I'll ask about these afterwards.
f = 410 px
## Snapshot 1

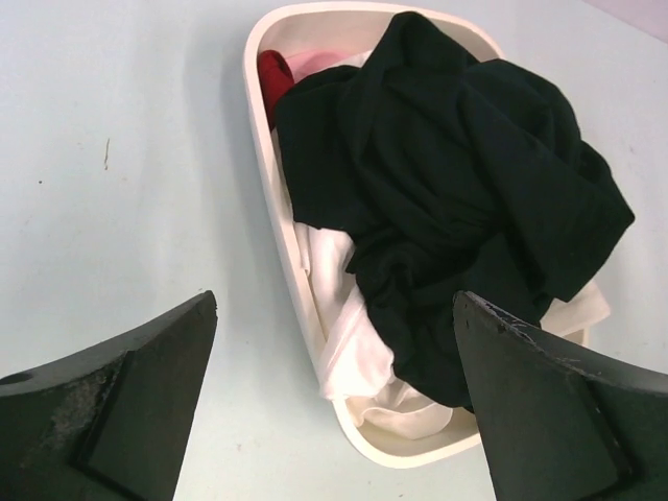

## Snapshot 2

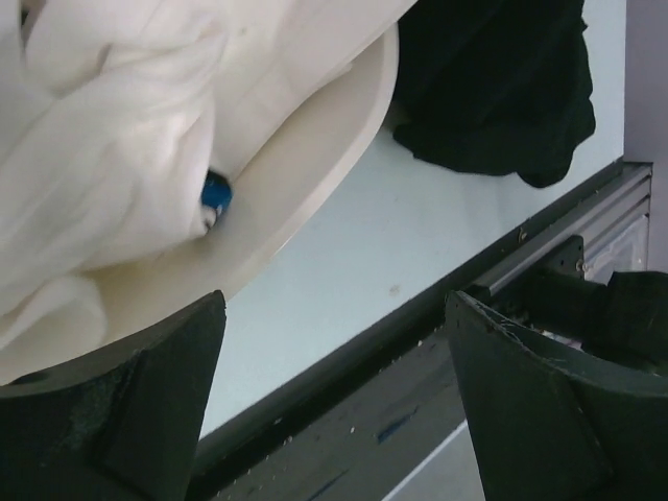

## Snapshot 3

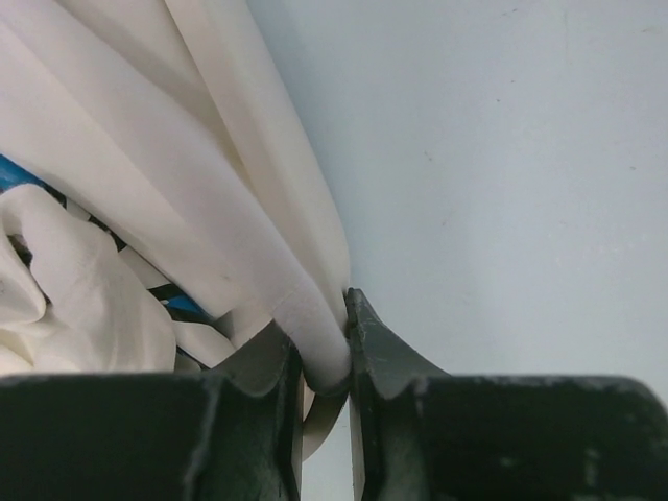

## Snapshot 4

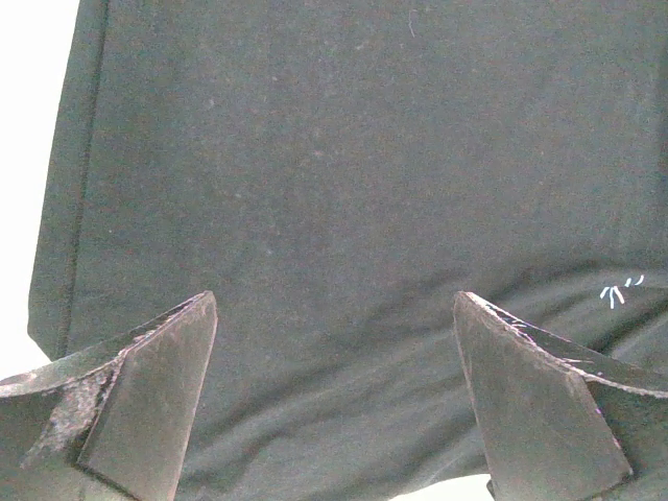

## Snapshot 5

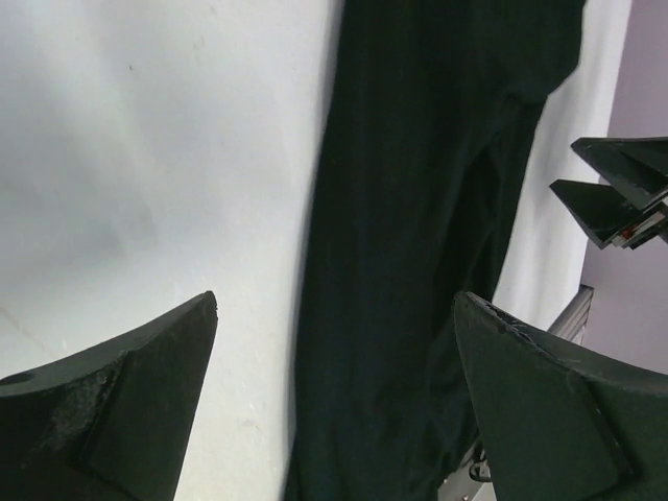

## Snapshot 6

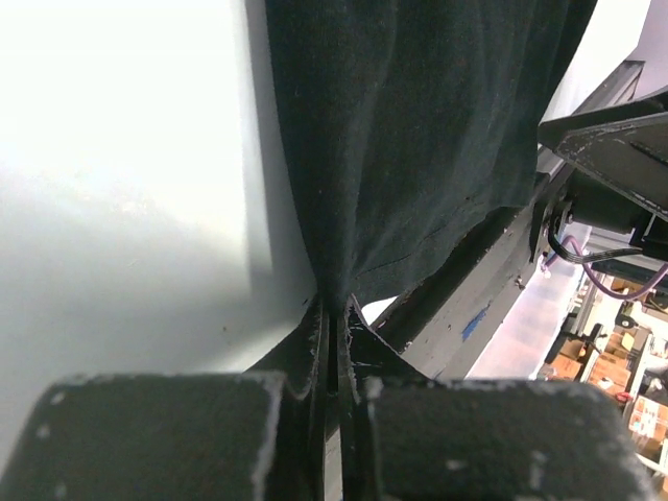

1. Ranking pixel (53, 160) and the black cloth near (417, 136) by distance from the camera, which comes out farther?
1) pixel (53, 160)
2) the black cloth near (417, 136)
2
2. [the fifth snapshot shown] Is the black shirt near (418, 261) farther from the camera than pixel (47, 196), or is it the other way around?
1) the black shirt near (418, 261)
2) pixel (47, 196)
1
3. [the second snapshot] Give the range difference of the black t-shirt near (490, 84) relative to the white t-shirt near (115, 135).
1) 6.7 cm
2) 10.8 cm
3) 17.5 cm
2
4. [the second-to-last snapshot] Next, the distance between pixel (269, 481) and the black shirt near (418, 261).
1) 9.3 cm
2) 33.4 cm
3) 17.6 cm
3
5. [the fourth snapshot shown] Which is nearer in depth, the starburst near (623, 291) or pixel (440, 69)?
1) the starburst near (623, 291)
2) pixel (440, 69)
2
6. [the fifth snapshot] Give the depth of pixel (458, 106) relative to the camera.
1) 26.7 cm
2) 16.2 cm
1
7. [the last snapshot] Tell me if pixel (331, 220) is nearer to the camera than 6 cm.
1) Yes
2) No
2
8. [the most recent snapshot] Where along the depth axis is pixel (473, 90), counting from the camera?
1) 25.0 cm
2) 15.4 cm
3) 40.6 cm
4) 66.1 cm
2
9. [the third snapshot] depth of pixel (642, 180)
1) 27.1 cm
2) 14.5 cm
2
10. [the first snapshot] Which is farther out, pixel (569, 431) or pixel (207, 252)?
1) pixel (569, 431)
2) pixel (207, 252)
2
